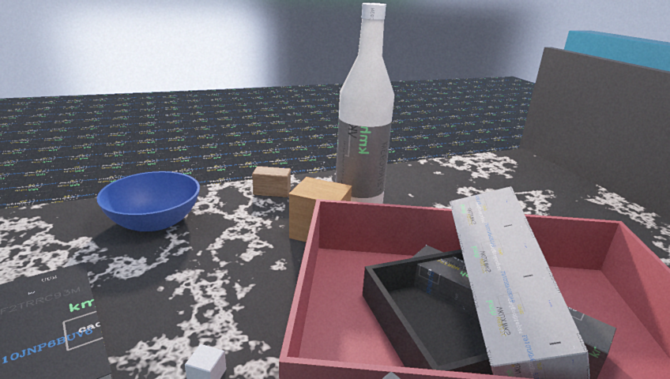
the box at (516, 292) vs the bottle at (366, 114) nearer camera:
box
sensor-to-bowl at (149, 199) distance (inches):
26
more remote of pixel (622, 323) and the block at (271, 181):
block at (271, 181)
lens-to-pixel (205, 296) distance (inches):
19
